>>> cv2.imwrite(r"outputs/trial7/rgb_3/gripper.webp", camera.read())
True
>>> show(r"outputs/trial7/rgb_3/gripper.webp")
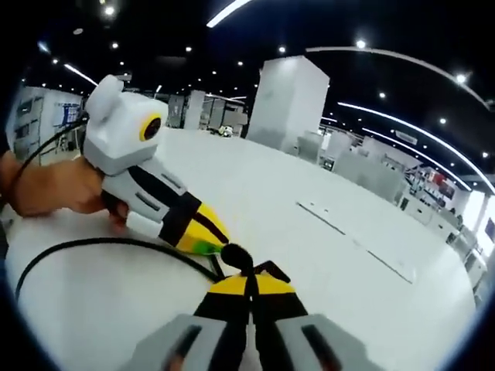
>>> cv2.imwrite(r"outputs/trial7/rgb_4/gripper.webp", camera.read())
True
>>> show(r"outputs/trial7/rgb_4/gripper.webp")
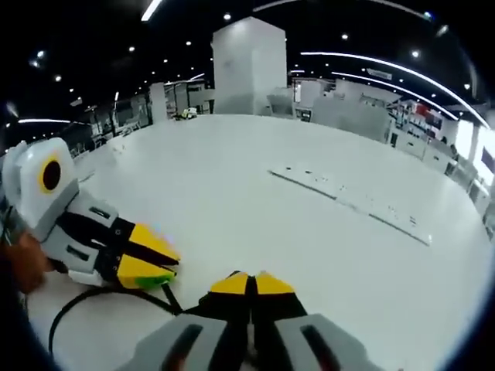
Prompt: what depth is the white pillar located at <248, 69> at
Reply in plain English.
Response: The image puts the white pillar located at <248, 69> at a depth of 204.3 cm.

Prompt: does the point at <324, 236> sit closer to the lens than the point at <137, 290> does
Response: No

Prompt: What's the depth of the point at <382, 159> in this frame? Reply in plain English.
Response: In this image, the depth of the point at <382, 159> is roughly 35.7 cm.

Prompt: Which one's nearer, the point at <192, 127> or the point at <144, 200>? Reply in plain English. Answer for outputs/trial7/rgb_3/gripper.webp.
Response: Checking the point at <192, 127> against the point at <144, 200>, the one with less depth is the point at <144, 200>.

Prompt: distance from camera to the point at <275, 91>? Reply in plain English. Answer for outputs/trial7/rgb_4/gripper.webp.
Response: The point at <275, 91> appears at a camera distance of 207.7 cm.

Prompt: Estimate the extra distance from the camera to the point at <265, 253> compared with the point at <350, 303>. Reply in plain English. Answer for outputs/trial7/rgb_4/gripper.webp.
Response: The point at <265, 253> is farther from the camera than the point at <350, 303> by 5.4 cm.

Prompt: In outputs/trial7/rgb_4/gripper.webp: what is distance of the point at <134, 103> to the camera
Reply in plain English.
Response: The estimated depth of the point at <134, 103> from the camera is 444.6 cm.

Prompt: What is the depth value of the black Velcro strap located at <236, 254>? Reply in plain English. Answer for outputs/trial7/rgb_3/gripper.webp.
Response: The black Velcro strap located at <236, 254> appears at a camera distance of 13.2 cm.

